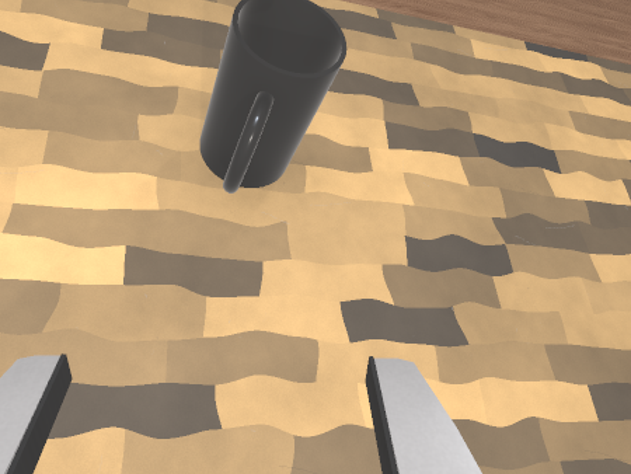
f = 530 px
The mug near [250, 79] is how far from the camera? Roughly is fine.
about 279 millimeters

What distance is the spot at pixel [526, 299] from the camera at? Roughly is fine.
about 406 millimeters

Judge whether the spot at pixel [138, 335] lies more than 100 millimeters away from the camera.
yes

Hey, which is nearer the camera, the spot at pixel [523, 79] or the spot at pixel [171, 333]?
the spot at pixel [171, 333]

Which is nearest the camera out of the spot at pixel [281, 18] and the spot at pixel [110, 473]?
the spot at pixel [110, 473]

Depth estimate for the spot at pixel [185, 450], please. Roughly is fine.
about 280 millimeters

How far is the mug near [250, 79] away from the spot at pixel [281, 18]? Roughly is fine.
about 60 millimeters

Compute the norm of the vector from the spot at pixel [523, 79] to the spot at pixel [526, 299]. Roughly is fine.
about 250 millimeters

